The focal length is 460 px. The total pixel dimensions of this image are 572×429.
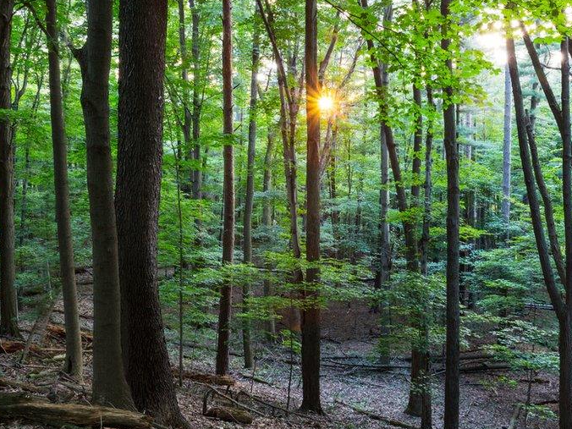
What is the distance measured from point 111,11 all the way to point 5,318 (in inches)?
300

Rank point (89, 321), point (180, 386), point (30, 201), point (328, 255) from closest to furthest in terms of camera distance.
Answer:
1. point (180, 386)
2. point (89, 321)
3. point (30, 201)
4. point (328, 255)

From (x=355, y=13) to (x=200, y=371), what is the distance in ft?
30.2

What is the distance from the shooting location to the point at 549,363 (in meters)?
10.5

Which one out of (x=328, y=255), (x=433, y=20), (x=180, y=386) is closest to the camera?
(x=433, y=20)

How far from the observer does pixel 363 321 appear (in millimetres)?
22219

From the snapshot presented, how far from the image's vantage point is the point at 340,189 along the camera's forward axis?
100 ft

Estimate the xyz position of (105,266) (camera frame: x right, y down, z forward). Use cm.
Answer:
(-172, 49, 463)

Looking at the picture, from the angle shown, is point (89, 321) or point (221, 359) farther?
point (89, 321)

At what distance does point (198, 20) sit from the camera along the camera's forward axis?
16.3m

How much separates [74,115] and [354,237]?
606 inches

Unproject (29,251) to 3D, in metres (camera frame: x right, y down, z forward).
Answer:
(-6.42, 0.93, 12.27)

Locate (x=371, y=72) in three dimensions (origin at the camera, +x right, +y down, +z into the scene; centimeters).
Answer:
(425, -707, 2275)

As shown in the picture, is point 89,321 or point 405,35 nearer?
point 405,35

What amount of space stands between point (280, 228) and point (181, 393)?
10171 millimetres

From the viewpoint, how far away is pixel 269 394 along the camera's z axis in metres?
11.0

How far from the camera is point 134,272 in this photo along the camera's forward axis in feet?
17.8

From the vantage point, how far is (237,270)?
8.96 m

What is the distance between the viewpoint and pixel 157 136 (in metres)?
5.58

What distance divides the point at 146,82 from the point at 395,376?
13.8 metres

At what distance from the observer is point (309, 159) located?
970 centimetres

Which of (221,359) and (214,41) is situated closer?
(221,359)

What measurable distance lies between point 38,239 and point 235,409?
13585mm
